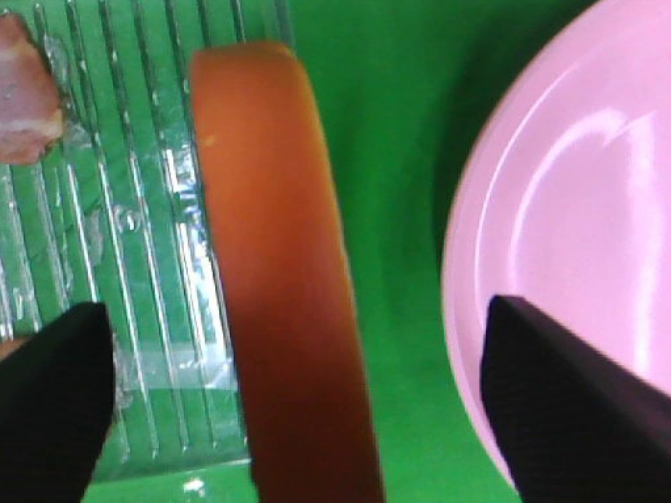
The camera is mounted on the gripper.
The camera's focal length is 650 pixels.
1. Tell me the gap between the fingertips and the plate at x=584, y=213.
The gap from the gripper tips to the plate is around 139 mm.
